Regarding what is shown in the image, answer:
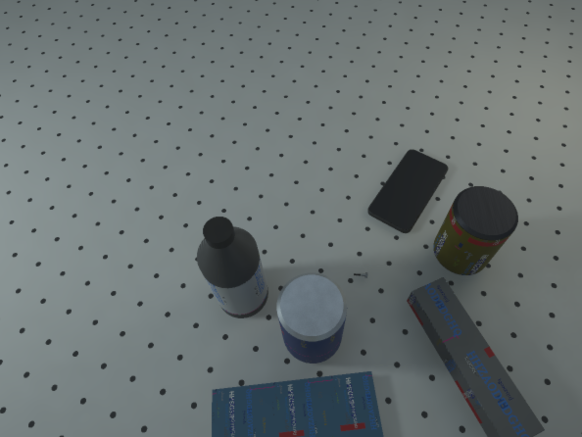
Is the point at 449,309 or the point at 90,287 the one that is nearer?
the point at 449,309

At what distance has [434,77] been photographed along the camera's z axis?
30.27 inches

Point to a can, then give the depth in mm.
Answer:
(474, 229), 489 mm

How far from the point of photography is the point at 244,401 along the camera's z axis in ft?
1.654

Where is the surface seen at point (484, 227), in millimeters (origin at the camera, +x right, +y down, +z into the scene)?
(221, 10, 490)

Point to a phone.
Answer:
(408, 191)

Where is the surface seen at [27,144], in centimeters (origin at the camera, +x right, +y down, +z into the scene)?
(-44.5, -12.6, 73.4)

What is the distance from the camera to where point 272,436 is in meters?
0.485

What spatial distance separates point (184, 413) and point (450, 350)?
1.030 ft

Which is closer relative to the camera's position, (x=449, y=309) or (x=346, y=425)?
(x=346, y=425)

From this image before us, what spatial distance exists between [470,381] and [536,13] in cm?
75.9

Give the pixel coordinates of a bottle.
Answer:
[232, 267]

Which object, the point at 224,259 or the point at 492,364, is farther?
the point at 492,364

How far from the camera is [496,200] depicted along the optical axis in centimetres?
50.7

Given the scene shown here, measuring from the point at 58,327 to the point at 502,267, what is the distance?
0.591 meters

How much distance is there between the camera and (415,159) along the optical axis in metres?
0.669

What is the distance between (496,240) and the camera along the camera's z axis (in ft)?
1.599

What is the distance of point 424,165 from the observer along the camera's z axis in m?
0.663

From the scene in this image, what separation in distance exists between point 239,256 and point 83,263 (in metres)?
0.291

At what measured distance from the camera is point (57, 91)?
0.796 metres
